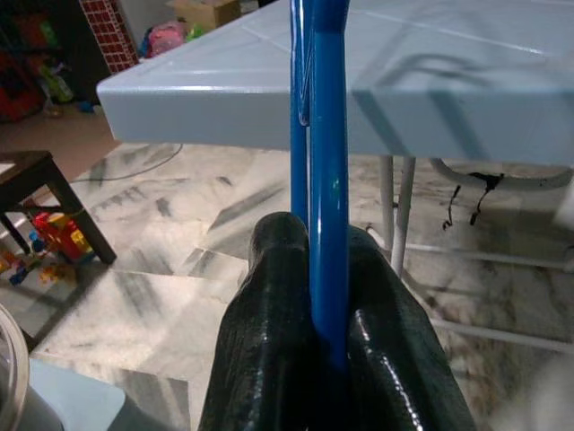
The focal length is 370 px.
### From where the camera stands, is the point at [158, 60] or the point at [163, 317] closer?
the point at [158, 60]

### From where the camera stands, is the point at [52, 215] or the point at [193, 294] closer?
the point at [193, 294]

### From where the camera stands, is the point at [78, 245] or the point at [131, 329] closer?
the point at [131, 329]

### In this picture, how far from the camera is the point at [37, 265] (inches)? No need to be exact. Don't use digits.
fifty-two inches

